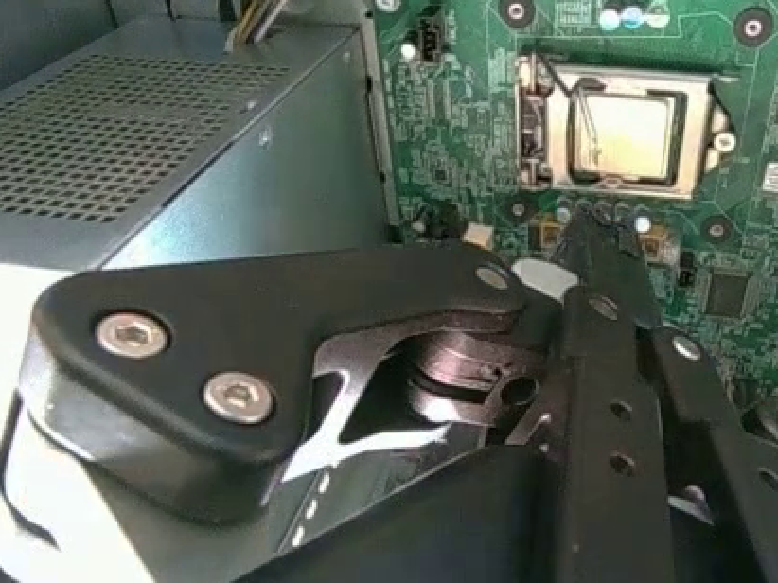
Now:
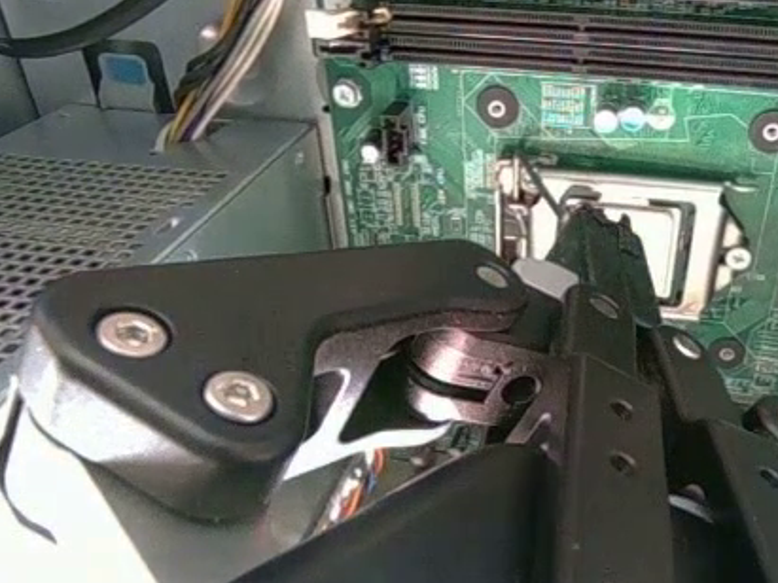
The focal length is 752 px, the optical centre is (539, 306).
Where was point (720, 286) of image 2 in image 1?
[709, 168]
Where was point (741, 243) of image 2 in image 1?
[727, 128]
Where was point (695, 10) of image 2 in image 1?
out of view
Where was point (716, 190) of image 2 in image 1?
[705, 80]
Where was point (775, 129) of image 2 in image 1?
[755, 25]
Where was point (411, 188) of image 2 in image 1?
[443, 84]
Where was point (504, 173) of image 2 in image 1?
[523, 68]
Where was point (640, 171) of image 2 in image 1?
[640, 65]
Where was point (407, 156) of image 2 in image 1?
[440, 54]
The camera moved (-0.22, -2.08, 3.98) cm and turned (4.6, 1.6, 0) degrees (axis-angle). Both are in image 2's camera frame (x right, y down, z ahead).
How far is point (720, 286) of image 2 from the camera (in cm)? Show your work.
In image 1: (709, 168)
Lens distortion: small
Corrected for the turn = (709, 168) rotated by (-4.6, -1.6, 0) degrees = (685, 230)
Parallax in y = 230 - 286 = -56 px
Pixels from centre = 230 - 306 = -76 px
Depth = (focal length * move down - pixels from centre * move ahead) / parallax = (752 * (-2.08) - (-76) * 3.98) / (-56) = (-1564.16 - (-302.48)) / (-56) = -1261.68 / (-56) = 22.5 cm
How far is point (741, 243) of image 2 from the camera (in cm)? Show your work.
In image 1: (727, 128)
Lens distortion: small
Corrected for the turn = (727, 128) rotated by (-4.6, -1.6, 0) degrees = (702, 192)
Parallax in y = 192 - 243 = -51 px
Pixels from centre = 192 - 306 = -114 px
Depth = (focal length * move down - pixels from centre * move ahead) / parallax = (752 * (-2.08) - (-114) * 3.98) / (-51) = (-1564.16 - (-453.72)) / (-51) = -1110.44 / (-51) = 21.8 cm
